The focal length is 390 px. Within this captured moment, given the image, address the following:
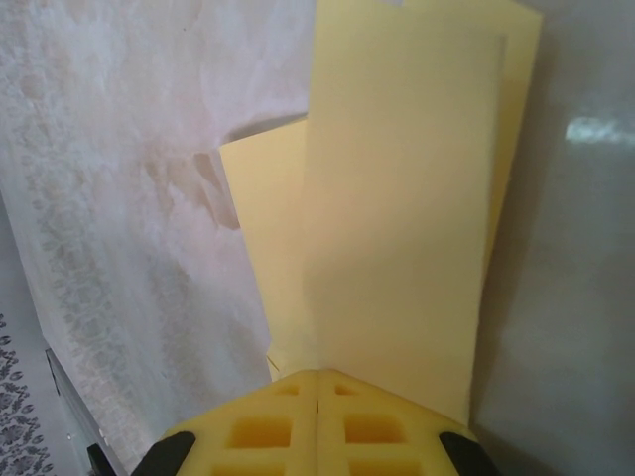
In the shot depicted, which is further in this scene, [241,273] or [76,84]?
[76,84]

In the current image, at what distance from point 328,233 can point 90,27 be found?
0.429 ft

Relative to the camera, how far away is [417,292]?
6.5cm

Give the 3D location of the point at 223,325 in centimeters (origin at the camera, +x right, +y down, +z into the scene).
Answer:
(-3.0, 2.7, 12.4)

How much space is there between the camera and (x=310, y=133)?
70 mm

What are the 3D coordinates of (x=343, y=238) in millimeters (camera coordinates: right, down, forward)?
(5, -1, 72)

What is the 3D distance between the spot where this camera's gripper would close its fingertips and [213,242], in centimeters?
5.1

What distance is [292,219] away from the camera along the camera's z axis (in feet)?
0.275

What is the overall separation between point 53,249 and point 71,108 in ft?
0.563

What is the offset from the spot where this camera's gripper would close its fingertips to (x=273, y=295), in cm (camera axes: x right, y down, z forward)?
(-1.1, -2.2, 0.2)

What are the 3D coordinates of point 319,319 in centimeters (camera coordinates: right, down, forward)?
(0.0, 1.6, 8.2)

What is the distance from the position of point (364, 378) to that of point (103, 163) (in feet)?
0.485

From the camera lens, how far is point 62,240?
0.271 metres

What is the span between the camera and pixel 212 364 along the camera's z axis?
0.450 feet

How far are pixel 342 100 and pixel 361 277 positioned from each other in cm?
3.1

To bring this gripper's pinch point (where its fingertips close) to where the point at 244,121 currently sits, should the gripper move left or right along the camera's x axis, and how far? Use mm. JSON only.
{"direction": "left", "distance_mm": 17}

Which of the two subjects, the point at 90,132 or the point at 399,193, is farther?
the point at 90,132

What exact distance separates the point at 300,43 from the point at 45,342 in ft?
2.087

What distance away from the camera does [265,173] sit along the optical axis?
8.6 cm

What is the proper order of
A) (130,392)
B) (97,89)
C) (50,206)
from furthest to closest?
(50,206)
(130,392)
(97,89)

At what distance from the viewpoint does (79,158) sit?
19.0 cm

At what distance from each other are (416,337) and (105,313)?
8.74 inches

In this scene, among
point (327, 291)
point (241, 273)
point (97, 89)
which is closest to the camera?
point (327, 291)

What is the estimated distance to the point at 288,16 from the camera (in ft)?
0.236

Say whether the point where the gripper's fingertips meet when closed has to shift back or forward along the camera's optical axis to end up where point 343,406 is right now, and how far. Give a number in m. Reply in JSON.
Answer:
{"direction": "back", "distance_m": 0.022}

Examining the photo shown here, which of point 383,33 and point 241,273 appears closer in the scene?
point 383,33

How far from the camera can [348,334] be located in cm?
7.8
